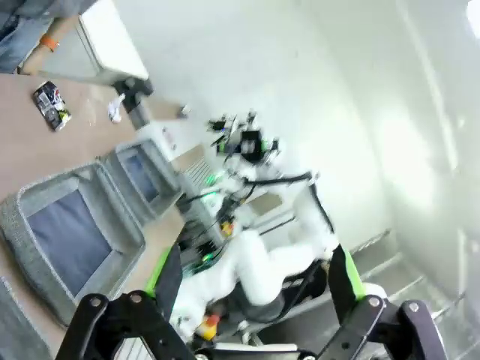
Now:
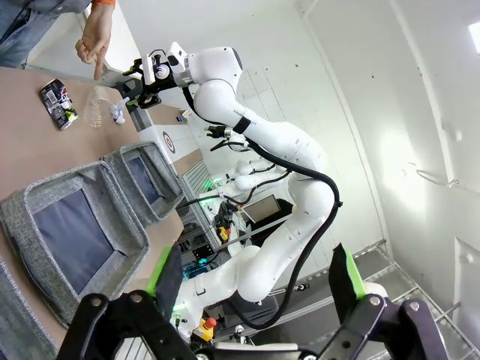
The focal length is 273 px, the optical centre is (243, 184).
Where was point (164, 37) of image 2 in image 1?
[162, 33]
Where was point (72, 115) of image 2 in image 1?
[65, 115]
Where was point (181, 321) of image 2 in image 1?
[183, 319]
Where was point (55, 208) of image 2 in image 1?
[51, 210]
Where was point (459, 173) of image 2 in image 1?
[461, 161]
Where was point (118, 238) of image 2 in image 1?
[115, 237]
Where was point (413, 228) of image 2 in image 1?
[418, 217]
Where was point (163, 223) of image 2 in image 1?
[160, 221]
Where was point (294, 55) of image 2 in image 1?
[293, 47]
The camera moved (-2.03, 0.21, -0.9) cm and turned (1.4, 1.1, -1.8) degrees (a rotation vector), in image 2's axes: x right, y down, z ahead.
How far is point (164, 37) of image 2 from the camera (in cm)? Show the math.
In image 1: (162, 33)
Lens distortion: too large to triangulate
Depth by eye ≈ 315.3 cm
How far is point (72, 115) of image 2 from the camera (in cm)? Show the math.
In image 1: (65, 115)
Lens distortion: too large to triangulate
Depth by eye ≈ 50.7 cm
